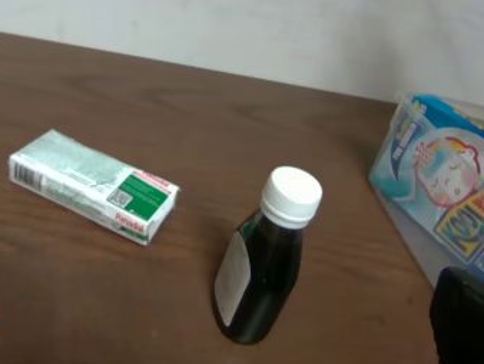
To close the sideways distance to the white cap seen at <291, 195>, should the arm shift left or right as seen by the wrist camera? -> right
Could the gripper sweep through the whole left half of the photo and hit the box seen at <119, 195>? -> yes
